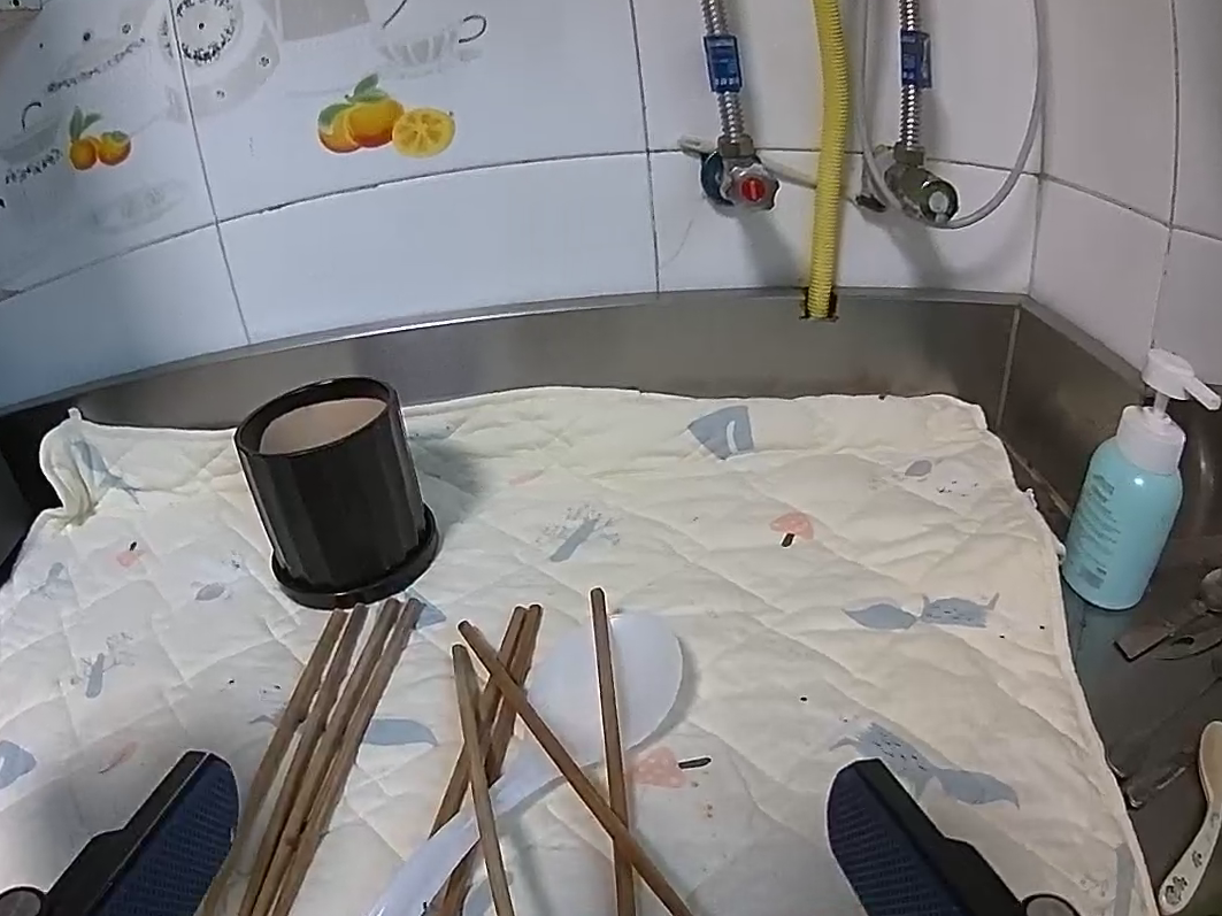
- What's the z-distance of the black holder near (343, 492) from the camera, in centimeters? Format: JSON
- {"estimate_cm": 38.9}
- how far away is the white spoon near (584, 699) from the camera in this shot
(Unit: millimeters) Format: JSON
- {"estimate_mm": 340}
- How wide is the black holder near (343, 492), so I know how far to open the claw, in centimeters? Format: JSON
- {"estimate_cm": 10.0}
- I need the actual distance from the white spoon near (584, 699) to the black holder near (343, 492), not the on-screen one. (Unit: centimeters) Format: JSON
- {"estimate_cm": 17.6}
